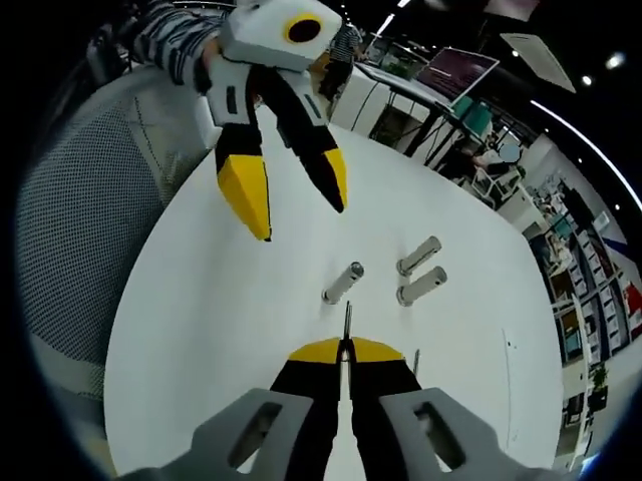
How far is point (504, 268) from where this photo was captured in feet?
1.371

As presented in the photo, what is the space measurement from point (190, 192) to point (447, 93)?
2.160 ft

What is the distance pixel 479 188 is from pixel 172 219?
8.749 feet

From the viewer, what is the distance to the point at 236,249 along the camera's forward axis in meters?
0.202

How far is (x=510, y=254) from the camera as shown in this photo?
1.606 ft

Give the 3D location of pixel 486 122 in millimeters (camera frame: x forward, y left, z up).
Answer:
(1144, -1206, 972)

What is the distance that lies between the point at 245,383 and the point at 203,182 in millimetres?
236

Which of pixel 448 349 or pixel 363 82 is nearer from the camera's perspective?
pixel 448 349

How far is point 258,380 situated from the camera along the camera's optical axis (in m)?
0.142

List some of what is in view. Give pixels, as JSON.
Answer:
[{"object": "thin cotter pin", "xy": [347, 319]}]

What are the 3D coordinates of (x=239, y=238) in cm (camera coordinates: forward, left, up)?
(20.9, 9.9, 0.7)

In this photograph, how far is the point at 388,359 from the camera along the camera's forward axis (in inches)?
3.29

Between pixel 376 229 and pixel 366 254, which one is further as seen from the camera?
pixel 376 229

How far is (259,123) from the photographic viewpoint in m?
0.355

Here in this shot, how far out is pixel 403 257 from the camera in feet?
0.936

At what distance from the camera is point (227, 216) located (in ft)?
0.714

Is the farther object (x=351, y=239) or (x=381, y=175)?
(x=381, y=175)

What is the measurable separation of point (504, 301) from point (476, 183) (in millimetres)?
2228
